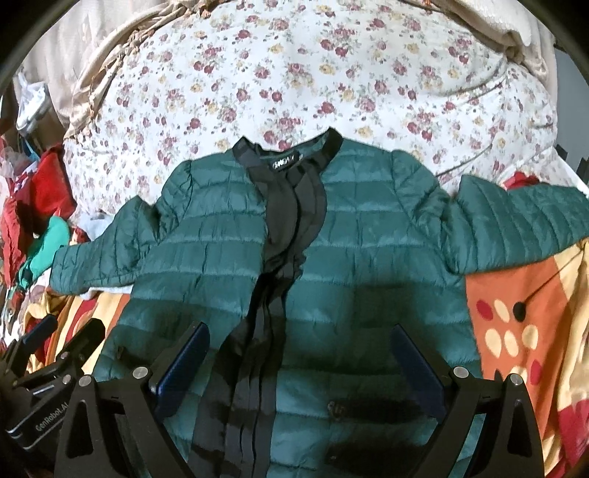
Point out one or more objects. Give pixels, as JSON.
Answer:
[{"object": "orange patterned blanket", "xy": [515, 313]}]

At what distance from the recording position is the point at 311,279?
0.247 meters

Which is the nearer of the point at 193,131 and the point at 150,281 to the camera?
the point at 150,281

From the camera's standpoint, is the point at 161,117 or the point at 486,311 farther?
the point at 161,117

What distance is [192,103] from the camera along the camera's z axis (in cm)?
33.5

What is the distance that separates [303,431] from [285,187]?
11.10 inches

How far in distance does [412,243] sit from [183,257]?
300mm

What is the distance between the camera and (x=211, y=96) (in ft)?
1.082

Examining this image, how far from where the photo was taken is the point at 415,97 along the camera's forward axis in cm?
30.6

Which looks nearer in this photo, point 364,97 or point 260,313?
point 260,313

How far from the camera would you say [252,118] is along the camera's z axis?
342 millimetres

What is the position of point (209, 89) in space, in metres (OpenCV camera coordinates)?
(-0.168, -0.331, 0.323)

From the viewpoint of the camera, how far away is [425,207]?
0.259 meters

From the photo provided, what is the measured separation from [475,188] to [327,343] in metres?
0.279

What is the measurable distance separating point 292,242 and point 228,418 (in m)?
0.203

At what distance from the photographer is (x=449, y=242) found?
213 mm

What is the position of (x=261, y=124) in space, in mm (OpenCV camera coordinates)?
(-61, -238, 344)

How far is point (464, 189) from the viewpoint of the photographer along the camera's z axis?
23.7cm
